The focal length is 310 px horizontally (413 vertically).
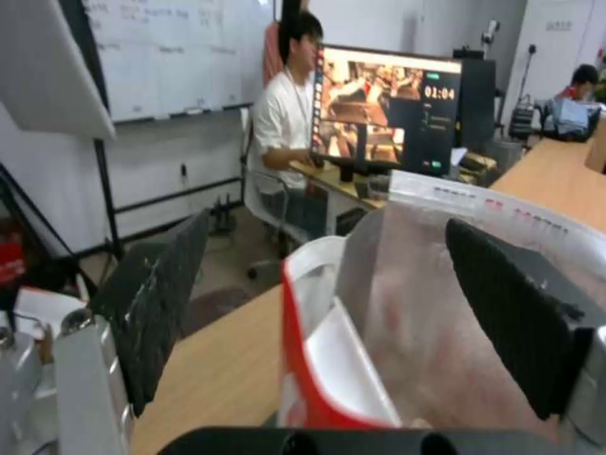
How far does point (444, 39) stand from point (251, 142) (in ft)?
14.30

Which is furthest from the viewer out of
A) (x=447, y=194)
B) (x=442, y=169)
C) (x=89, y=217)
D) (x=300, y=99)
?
(x=89, y=217)

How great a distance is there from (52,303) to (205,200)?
163.0 centimetres

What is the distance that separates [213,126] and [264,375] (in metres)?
2.56

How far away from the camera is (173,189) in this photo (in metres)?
2.76

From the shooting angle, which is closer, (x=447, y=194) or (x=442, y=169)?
(x=447, y=194)

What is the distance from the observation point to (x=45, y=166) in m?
2.12

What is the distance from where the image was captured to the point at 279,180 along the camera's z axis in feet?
6.16

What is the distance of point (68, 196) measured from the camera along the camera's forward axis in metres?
2.25

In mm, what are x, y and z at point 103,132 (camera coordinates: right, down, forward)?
(-845, -306, 1296)

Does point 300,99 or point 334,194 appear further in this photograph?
point 300,99

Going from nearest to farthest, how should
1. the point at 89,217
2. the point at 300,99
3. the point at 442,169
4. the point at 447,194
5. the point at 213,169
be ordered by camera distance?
the point at 447,194, the point at 442,169, the point at 300,99, the point at 89,217, the point at 213,169

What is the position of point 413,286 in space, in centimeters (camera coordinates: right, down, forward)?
(15.4, 6.0, 42.2)

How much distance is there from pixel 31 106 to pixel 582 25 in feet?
19.25

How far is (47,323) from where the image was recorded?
138.0 centimetres

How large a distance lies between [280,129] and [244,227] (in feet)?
4.54

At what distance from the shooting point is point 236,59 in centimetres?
273.3

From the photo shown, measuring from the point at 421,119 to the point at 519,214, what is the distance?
40.39 inches

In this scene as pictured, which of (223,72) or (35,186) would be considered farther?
(223,72)

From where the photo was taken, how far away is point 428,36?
15.043 ft

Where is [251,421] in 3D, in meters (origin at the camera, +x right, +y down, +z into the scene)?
(-0.087, 0.249, 0.525)

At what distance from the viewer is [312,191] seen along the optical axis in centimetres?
186.3

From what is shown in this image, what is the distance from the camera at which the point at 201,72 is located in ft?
8.37
